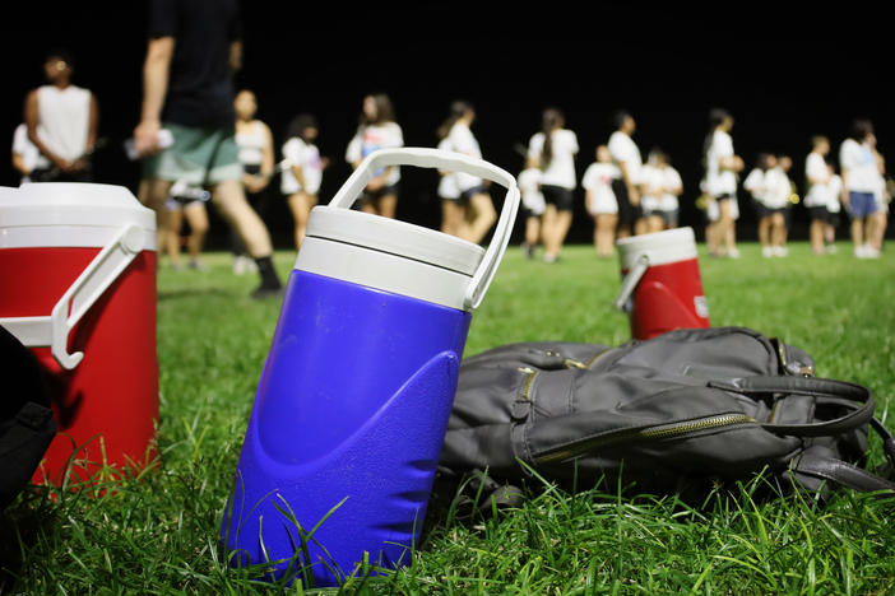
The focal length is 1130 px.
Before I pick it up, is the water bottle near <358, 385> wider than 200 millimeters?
no
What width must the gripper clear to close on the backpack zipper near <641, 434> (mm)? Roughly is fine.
The width across the backpack zipper near <641, 434> works out to 9 millimeters.
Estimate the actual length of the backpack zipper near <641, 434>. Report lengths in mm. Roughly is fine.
The longest visible dimension of the backpack zipper near <641, 434> is 192 millimeters.
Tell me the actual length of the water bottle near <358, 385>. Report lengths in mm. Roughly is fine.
At its longest, the water bottle near <358, 385> measures roughly 357 millimeters.
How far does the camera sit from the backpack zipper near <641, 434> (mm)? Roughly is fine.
From the look of it, the backpack zipper near <641, 434> is 987 millimeters from the camera.
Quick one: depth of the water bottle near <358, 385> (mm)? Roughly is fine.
Looking through the camera, the water bottle near <358, 385> is about 882 millimeters away.
